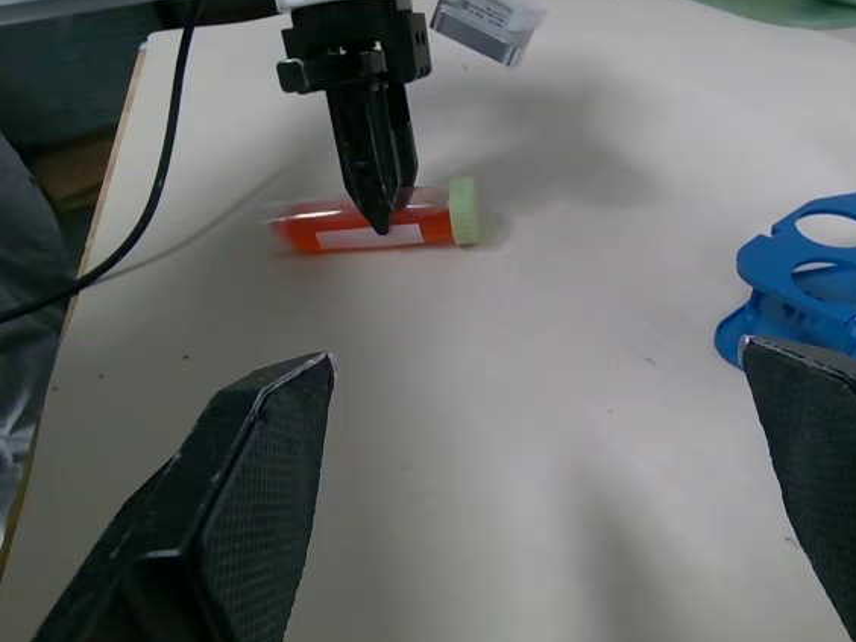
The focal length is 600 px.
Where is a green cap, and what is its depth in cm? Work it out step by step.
Position in the image: (463, 201)
Edges: (460, 178), (466, 244)
Apparent span = sqrt((466 - 460)^2 + (244 - 178)^2) = 66 px
Actual span ≈ 3.6 cm
Depth = focal length * actual span / apparent span = 600 * 3.6 / 66 = 32.7 cm
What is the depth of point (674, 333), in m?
0.260
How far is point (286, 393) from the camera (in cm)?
7.9
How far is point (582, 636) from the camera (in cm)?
16.7
